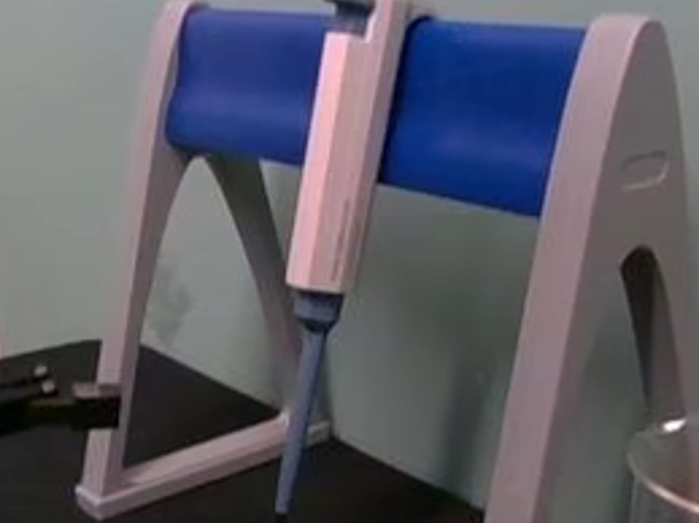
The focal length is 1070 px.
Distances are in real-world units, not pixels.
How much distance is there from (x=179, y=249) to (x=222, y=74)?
11.52 inches

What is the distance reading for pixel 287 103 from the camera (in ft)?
1.625

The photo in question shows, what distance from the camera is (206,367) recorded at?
80.7 centimetres

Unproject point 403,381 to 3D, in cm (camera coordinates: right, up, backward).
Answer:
(3.3, -7.2, -62.9)

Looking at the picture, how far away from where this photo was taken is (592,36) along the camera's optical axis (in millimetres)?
366

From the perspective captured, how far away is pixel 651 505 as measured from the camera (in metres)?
0.362

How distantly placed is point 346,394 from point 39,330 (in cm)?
46.4

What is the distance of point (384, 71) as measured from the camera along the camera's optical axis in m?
0.425

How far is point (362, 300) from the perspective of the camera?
64.5cm

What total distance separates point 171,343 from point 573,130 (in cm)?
53.5

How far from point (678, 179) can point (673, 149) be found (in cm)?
1.3

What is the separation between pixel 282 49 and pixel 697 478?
0.870ft

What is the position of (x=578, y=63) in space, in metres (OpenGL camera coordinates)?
(0.079, 0.068, -0.367)

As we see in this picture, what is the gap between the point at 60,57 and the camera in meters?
0.890

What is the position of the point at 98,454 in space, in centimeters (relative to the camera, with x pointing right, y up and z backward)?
(-13.6, -10.6, -58.2)

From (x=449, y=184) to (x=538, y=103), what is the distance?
0.160 feet

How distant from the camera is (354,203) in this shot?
0.431m

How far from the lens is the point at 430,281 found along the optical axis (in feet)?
1.953
